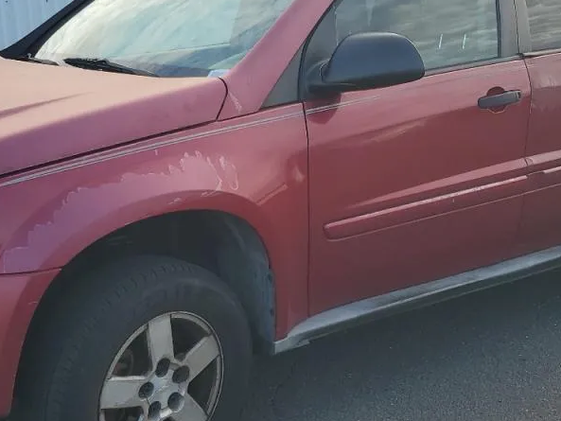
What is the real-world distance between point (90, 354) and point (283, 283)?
805mm

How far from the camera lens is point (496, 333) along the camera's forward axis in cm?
479

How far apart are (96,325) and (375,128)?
1270 mm

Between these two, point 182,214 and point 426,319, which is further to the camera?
point 426,319

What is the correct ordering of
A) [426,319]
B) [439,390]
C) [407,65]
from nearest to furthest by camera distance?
[407,65] → [439,390] → [426,319]

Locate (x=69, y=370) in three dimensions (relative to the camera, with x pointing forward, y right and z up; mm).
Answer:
(2925, -601, -455)

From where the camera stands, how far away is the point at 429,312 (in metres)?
5.05

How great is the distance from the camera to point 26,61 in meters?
4.20

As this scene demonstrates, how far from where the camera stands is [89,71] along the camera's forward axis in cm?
376

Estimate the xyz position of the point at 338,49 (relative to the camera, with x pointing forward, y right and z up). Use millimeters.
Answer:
(3458, 189, 530)

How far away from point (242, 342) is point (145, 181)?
2.14ft

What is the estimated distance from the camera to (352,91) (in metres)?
3.60

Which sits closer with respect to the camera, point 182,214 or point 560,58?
point 182,214

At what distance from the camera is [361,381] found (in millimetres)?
4244

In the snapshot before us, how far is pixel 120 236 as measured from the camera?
10.5ft

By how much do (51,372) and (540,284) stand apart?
3.29 meters

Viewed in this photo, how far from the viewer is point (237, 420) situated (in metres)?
3.41

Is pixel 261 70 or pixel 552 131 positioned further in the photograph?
pixel 552 131

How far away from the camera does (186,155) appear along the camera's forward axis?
3192 mm

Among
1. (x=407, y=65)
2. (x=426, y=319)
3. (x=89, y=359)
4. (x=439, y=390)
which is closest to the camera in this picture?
(x=89, y=359)

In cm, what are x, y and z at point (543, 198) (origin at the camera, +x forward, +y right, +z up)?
(434, 109, 5)

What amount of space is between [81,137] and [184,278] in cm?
53

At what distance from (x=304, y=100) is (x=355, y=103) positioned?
0.21 meters
